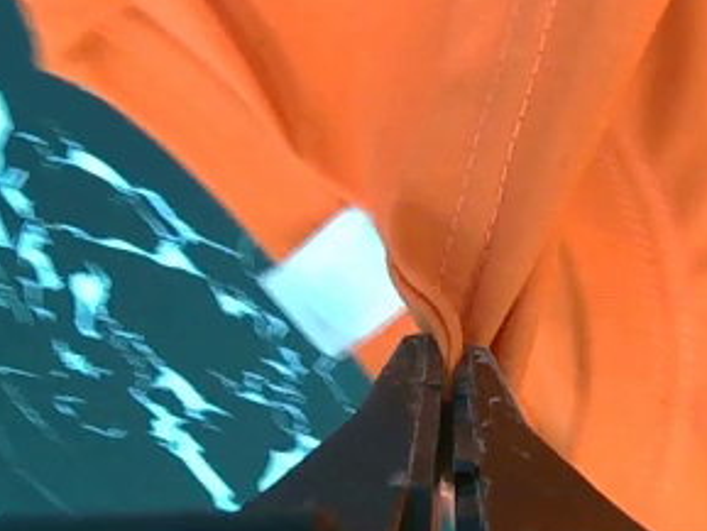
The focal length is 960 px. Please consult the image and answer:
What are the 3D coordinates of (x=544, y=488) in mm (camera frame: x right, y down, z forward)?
(17, 20, 84)

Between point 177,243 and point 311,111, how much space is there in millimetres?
67

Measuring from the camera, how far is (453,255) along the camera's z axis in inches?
6.19

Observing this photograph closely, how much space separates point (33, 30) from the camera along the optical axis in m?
0.254

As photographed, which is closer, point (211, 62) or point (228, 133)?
point (211, 62)

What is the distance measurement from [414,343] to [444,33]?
0.085m

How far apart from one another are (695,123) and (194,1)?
0.110 m

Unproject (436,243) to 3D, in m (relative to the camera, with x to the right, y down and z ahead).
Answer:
(0.014, -0.004, 0.160)

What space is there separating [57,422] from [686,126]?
0.215 m

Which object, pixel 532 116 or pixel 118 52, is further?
pixel 118 52

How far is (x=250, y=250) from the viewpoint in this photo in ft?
0.821

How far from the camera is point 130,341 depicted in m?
0.282

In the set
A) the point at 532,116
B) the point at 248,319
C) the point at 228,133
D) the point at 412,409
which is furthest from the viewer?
the point at 248,319

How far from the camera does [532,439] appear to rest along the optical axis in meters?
0.098

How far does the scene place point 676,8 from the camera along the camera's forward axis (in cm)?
17.7

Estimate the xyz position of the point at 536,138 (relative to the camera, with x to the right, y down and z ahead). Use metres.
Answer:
(0.033, -0.023, 0.167)

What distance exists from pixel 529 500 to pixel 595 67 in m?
0.105

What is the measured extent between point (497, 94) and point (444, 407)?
83mm

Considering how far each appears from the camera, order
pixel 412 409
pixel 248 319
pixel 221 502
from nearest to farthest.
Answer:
pixel 412 409
pixel 248 319
pixel 221 502

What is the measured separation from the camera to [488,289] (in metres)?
0.154

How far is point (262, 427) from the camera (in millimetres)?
272

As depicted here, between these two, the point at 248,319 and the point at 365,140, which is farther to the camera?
the point at 248,319

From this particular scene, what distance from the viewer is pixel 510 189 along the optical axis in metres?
0.164
